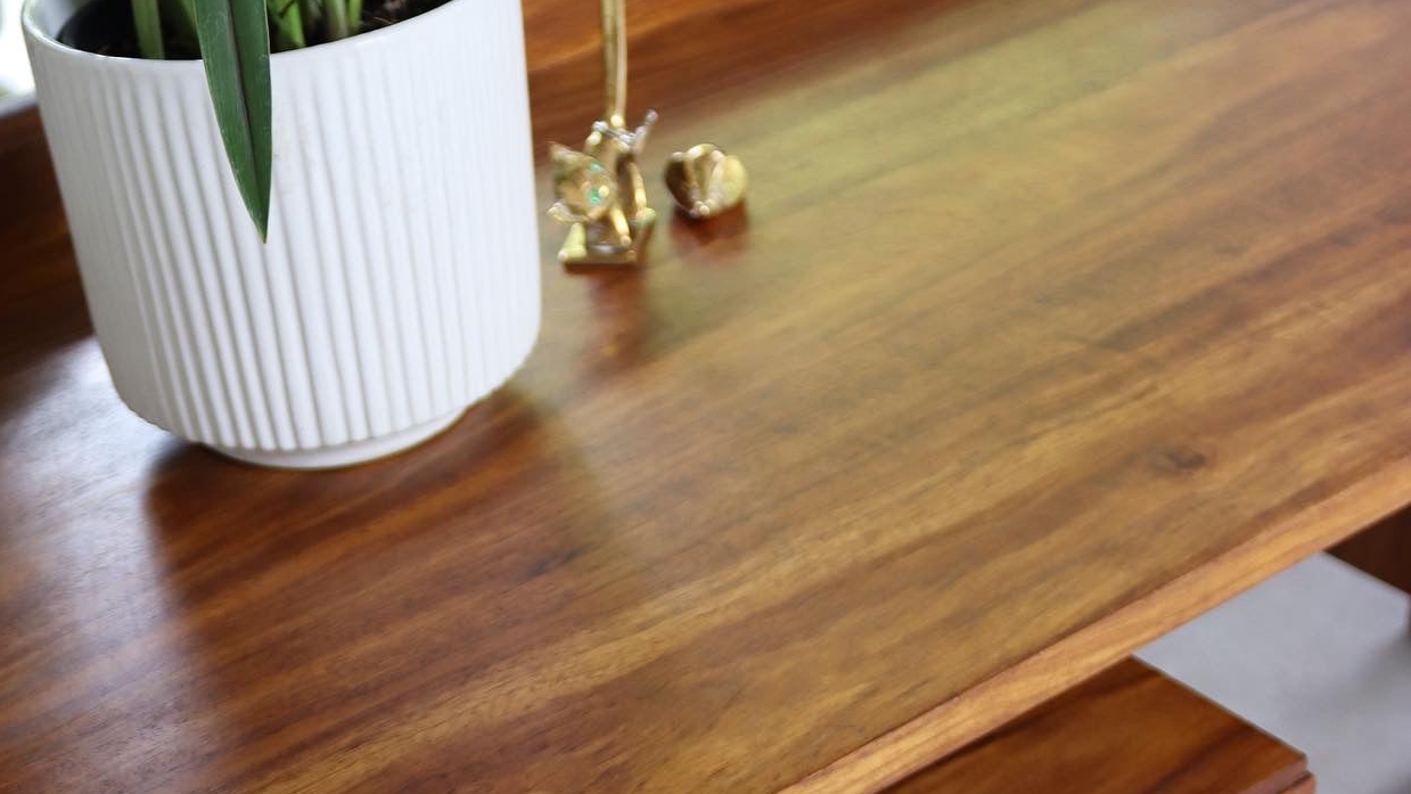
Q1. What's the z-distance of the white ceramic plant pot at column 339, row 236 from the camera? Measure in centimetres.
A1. 90.7 cm.

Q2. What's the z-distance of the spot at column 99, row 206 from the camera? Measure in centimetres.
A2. 91.5 cm.

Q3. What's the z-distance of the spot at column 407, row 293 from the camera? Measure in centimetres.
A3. 92.5 cm.

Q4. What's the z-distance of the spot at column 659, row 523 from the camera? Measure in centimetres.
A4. 92.0 cm.

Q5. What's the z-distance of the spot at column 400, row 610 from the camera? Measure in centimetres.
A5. 90.5 cm.

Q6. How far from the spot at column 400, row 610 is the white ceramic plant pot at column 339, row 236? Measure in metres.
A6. Close to 0.105 m.

